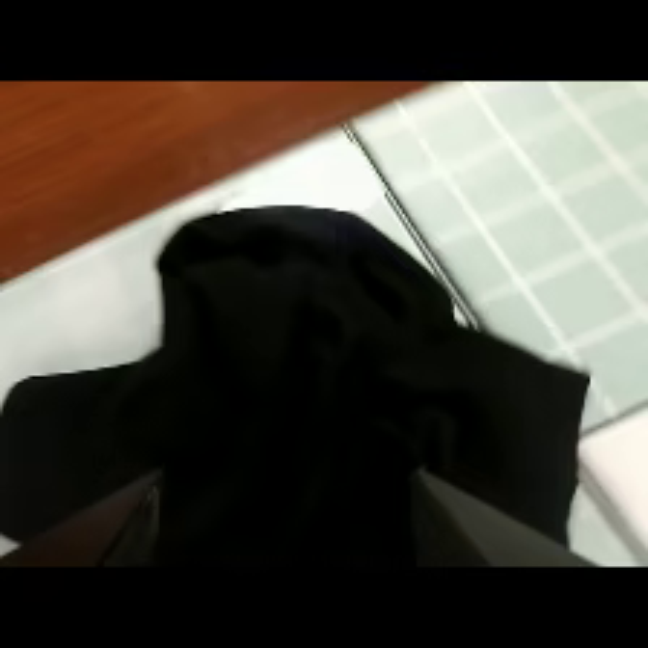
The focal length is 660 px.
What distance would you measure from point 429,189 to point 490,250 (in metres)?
0.058

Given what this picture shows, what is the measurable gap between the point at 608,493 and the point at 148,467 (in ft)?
0.818

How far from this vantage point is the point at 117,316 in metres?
0.426

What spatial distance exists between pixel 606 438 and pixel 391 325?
0.430ft

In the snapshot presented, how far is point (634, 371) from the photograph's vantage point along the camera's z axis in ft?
1.225

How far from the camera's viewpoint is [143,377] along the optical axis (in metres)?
0.388

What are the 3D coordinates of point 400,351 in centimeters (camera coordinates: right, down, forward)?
(6.8, -0.5, 37.7)

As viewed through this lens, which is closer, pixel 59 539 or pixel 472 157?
pixel 59 539

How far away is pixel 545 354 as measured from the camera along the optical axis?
15.13 inches

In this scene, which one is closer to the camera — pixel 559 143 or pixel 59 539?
pixel 59 539

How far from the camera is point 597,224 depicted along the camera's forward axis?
1.342 ft

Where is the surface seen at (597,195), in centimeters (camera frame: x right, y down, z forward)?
(19.8, -10.3, 41.6)

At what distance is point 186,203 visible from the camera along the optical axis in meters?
0.449

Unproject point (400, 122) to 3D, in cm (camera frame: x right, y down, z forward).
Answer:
(8.1, -16.2, 45.2)

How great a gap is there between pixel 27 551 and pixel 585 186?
40.2 cm

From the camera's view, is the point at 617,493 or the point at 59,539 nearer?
the point at 59,539

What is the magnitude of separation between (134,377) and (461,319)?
198 mm

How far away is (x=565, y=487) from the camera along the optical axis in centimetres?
34.7

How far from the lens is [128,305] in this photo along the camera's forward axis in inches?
16.86

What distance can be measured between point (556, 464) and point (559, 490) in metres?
0.013

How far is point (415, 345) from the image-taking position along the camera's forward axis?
37.8 centimetres
